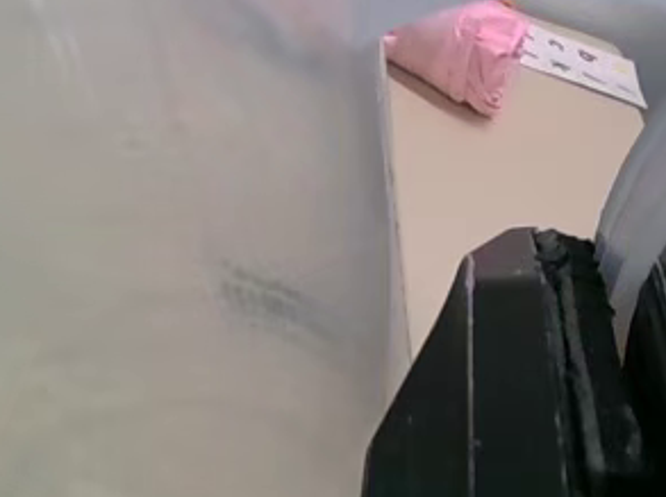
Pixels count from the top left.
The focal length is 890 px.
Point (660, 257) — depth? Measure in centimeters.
6.8
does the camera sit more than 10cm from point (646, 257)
No
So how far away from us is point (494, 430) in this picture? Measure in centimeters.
6.0
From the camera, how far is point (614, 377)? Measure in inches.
2.5
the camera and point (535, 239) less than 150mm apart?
Yes
